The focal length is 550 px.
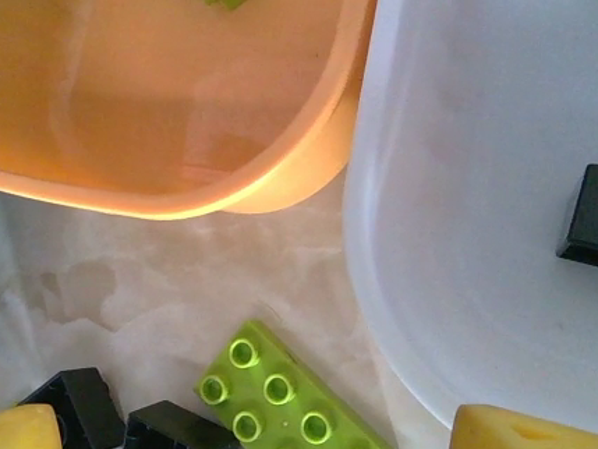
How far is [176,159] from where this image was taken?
207 millimetres

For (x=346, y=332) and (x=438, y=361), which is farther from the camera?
(x=346, y=332)

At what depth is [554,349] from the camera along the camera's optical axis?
157 millimetres

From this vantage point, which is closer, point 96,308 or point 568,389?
point 568,389

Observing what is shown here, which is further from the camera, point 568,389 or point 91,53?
point 91,53

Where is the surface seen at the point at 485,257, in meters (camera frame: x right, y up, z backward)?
(0.054, -0.010, -0.165)

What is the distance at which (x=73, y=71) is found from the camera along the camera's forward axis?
22.9 cm

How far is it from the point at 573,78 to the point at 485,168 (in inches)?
1.37

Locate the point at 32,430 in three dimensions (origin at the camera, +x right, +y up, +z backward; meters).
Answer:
(-0.040, -0.031, -0.080)

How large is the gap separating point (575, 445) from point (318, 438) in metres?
0.097

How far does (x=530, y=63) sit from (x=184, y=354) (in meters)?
0.149

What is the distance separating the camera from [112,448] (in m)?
0.184

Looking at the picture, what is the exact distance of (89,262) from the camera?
0.218 meters

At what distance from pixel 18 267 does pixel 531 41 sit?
21.4 cm

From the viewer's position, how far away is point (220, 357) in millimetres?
181

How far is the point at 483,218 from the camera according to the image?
16.7 cm

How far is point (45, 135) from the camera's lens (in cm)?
21.9

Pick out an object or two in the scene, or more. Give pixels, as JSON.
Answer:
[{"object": "orange tray", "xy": [128, 186]}]
